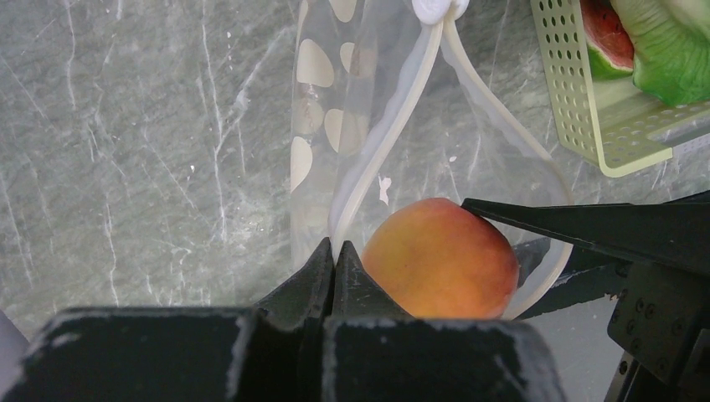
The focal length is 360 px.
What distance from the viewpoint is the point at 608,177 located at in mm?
423

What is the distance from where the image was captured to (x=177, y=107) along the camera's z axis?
1.217 ft

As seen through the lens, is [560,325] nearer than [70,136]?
No

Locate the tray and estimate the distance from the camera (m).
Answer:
[576, 100], 0.335 m

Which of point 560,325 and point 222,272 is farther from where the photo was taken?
point 560,325

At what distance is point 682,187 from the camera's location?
17.02 inches

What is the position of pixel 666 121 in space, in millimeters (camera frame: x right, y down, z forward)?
(313, -83, 359)

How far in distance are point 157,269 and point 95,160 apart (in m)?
0.144

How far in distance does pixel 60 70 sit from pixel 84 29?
49 mm

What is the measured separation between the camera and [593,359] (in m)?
0.531

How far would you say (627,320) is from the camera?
0.505ft

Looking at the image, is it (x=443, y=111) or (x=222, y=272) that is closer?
(x=443, y=111)

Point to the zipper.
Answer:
(393, 109)

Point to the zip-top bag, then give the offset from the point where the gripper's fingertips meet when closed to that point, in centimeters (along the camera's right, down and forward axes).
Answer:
(331, 126), offset (-1.8, -9.9, 23.5)

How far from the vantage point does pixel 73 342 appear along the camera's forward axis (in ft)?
0.106

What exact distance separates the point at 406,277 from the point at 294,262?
1.023ft

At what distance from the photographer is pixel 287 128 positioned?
1.260ft

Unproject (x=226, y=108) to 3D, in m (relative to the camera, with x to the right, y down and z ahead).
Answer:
(-0.132, -0.098, 0.373)

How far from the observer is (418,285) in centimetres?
15.0

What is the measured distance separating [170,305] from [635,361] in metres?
0.477
